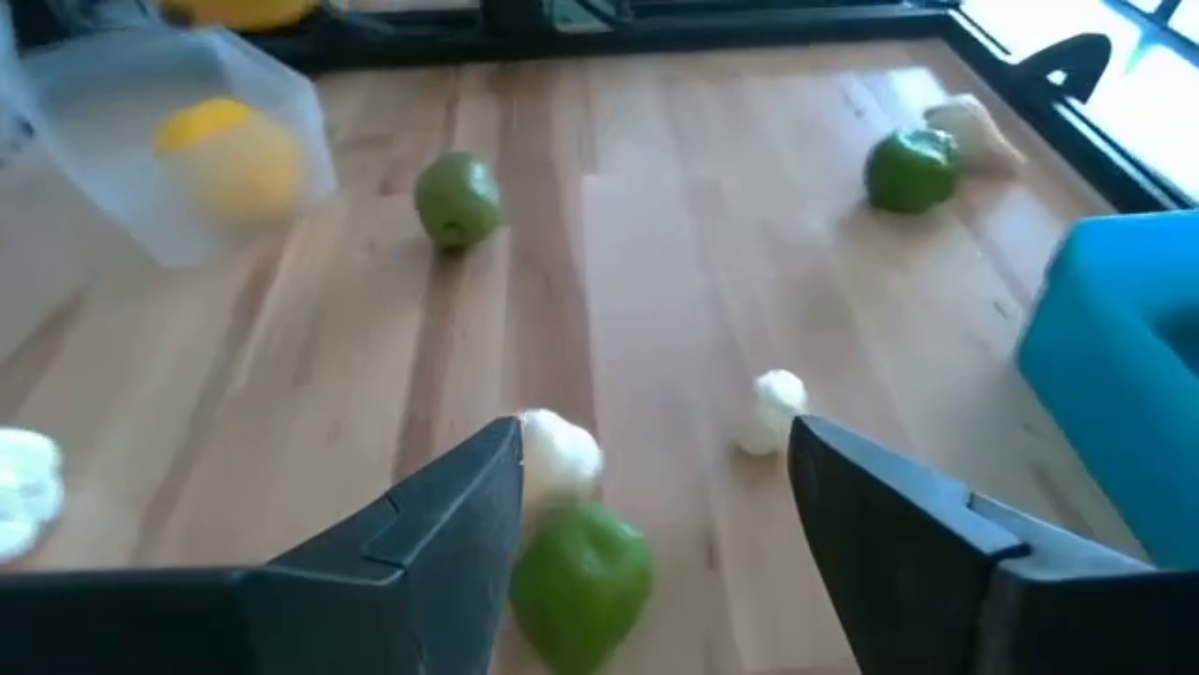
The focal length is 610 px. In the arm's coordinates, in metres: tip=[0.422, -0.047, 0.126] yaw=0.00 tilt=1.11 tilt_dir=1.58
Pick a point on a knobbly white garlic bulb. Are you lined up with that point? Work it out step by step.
Knobbly white garlic bulb: pixel (780, 392)
Spot straight below the gripper: (648, 661)
Gap right in the image: about 0.055 m
Gap up in the image: about 0.088 m
Image right, in the arm's axes = (cos(yaw), sin(yaw)) = (cos(0.00), sin(0.00)) = (1.000, 0.000)
Image up, in the arm's axes = (-sin(yaw), cos(yaw)) = (0.000, 1.000)
Move = gap right * image right + gap up * image up = 0.055 * (1.000, 0.000) + 0.088 * (0.000, 1.000) = (0.055, 0.088) m
Goal = tip + move = (0.422, -0.047) + (0.055, 0.088) = (0.477, 0.041) m
Length of the move = sqrt(0.055^2 + 0.088^2) = 0.104 m
Lined up (within 0.02 m)? 0.104 >= 0.02, so no
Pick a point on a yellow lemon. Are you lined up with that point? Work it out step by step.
Yellow lemon: pixel (231, 152)
Spot straight below the gripper: (648, 661)
Gap right in the image: about -0.214 m
Gap up in the image: about 0.232 m
Image right, in the arm's axes = (cos(yaw), sin(yaw)) = (cos(0.00), sin(0.00)) = (1.000, 0.000)
Image up, in the arm's axes = (-sin(yaw), cos(yaw)) = (0.000, 1.000)
Move = gap right * image right + gap up * image up = -0.214 * (1.000, 0.000) + 0.232 * (0.000, 1.000) = (-0.214, 0.232) m
Goal = tip + move = (0.422, -0.047) + (-0.214, 0.232) = (0.208, 0.185) m
Length of the move = sqrt((-0.214)^2 + 0.232^2) = 0.316 m
Lined up (within 0.02 m)? 0.316 >= 0.02, so no
